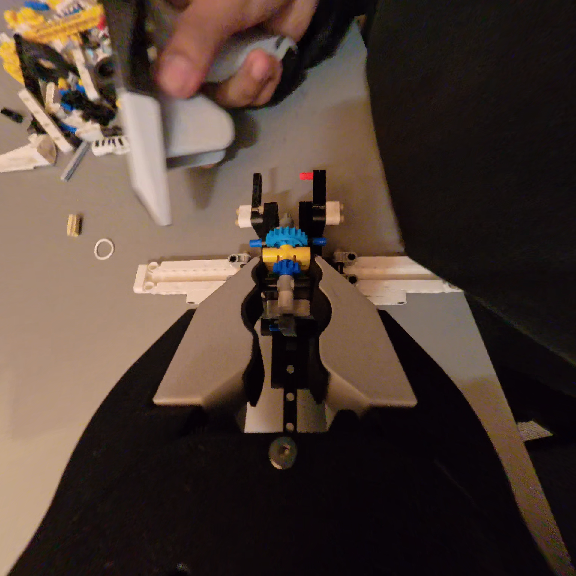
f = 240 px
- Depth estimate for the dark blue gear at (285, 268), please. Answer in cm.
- 11.9 centimetres
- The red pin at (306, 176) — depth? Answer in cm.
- 15.4 centimetres
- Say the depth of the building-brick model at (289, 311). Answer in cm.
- 11.9 centimetres
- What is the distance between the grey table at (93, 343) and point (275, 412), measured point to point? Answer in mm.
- 148 millimetres
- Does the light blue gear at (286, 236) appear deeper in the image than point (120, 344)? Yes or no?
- No
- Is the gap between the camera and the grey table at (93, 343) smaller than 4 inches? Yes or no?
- No
